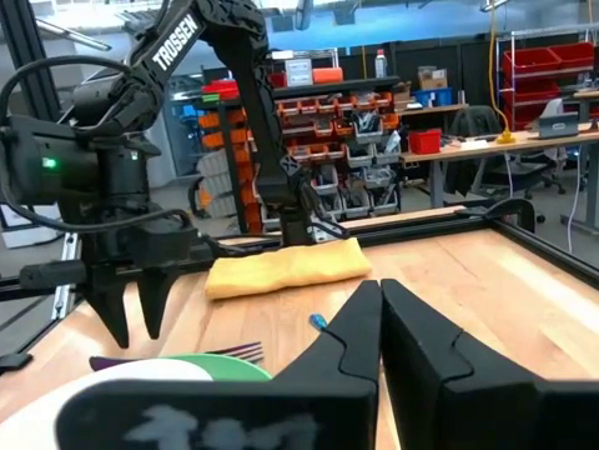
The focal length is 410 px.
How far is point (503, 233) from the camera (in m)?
0.722
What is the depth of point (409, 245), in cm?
72.7
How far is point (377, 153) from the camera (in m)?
2.271
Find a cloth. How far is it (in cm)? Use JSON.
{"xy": [332, 261], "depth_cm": 63.7}
